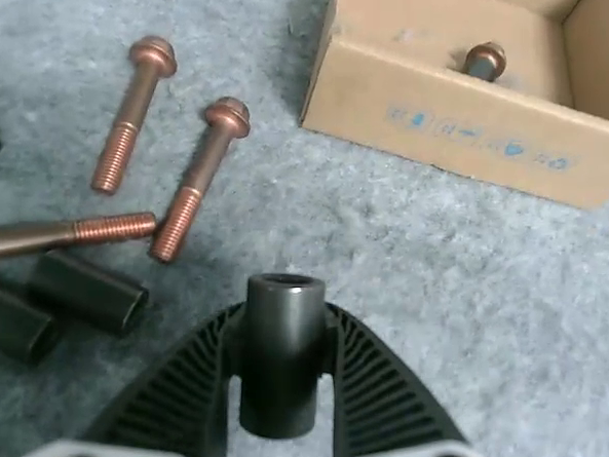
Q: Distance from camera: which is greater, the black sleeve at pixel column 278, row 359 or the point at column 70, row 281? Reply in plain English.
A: Of the black sleeve at pixel column 278, row 359 and the point at column 70, row 281, the camera is farther from the point at column 70, row 281.
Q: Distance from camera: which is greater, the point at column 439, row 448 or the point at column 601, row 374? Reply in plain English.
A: Of the point at column 439, row 448 and the point at column 601, row 374, the camera is farther from the point at column 601, row 374.
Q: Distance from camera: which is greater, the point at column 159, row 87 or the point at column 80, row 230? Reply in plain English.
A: Of the point at column 159, row 87 and the point at column 80, row 230, the camera is farther from the point at column 159, row 87.
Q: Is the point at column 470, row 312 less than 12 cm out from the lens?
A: no
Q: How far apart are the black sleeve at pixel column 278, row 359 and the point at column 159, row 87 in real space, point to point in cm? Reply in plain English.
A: Straight-line distance, the black sleeve at pixel column 278, row 359 to the point at column 159, row 87: 14.7 cm.
